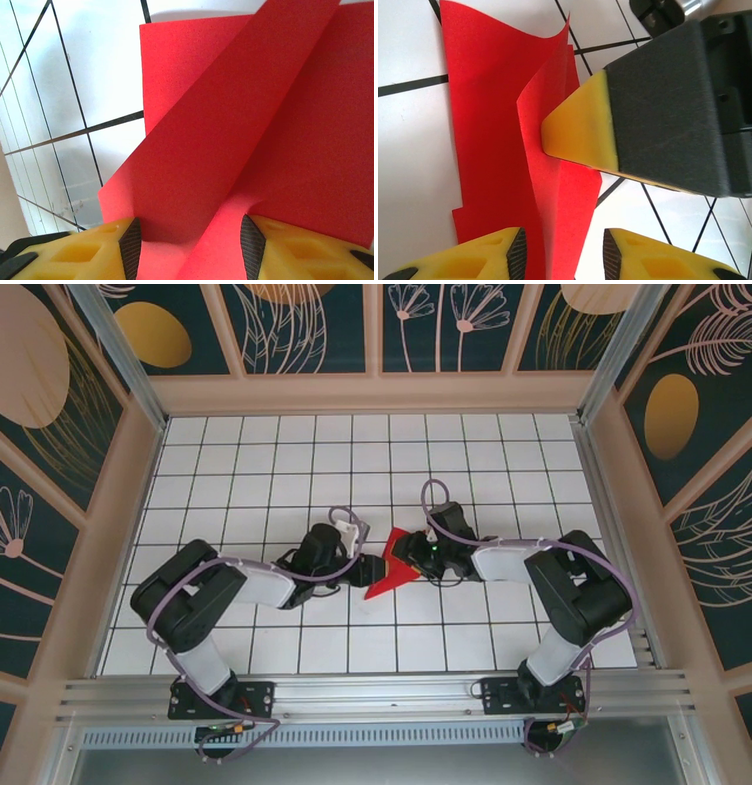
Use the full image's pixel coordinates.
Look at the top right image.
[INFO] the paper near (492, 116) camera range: 0.135 meters
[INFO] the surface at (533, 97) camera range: 0.117 meters
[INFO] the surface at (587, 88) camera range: 0.094 meters
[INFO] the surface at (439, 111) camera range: 0.119 meters
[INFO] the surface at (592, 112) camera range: 0.092 meters
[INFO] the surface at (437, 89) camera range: 0.121 meters
